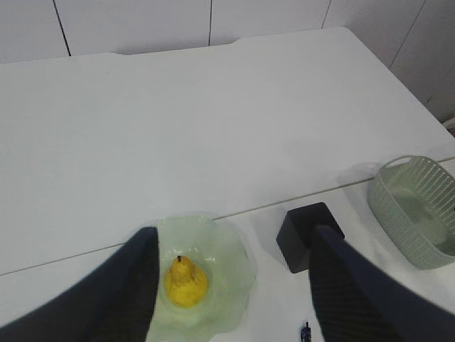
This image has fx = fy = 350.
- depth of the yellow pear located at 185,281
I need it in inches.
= 21.6
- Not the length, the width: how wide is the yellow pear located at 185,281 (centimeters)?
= 7.2
